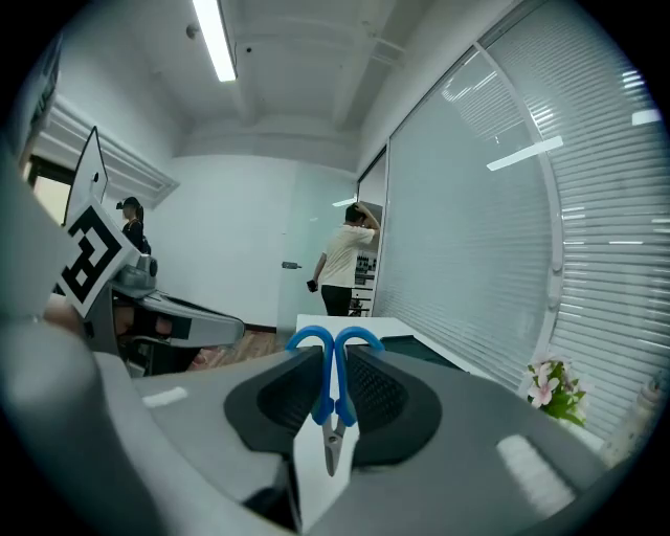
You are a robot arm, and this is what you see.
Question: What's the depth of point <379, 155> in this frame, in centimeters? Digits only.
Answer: 158.3

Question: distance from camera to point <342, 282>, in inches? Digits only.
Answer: 60.7

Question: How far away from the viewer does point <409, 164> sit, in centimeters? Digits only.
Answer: 100.4

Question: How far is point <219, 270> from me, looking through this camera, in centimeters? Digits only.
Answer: 194.7

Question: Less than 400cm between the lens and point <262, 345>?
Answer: Yes.

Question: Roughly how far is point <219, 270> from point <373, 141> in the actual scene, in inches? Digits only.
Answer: 105.8

